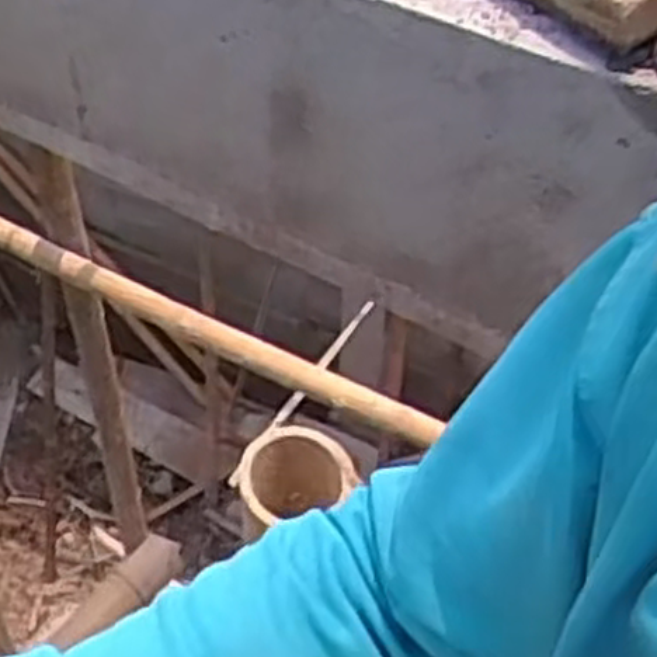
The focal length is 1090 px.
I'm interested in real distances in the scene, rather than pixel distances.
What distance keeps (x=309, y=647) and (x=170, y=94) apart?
2.367 ft

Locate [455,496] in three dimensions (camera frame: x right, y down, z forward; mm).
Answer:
(45, 59, 390)

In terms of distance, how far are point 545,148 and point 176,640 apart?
53.9cm

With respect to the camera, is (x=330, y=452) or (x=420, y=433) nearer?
(x=330, y=452)

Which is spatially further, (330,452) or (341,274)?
(341,274)

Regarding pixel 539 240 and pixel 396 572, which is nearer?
pixel 396 572

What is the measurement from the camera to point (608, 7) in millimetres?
763

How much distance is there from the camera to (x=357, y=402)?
80.33 inches

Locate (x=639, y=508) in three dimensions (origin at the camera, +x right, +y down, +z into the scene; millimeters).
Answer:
(82, 47, 292)

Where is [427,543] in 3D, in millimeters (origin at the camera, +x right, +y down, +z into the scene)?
(36, 78, 404)

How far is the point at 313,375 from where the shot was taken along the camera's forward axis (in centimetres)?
205.4

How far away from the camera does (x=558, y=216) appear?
0.881 meters

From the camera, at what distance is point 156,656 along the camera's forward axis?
0.409 meters

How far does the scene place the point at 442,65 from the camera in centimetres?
87.0

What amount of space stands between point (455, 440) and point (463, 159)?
1.911 feet

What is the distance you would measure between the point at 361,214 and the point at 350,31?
0.212 metres

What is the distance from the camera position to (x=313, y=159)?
1016 millimetres

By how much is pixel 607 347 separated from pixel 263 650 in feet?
0.617

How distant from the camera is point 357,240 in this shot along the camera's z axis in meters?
1.037

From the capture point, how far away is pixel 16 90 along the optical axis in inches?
46.37

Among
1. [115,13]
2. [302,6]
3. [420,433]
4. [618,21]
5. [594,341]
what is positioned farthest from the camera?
[420,433]

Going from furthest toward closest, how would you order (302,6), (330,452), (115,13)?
(115,13), (302,6), (330,452)

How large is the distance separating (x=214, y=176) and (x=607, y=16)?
1.462ft
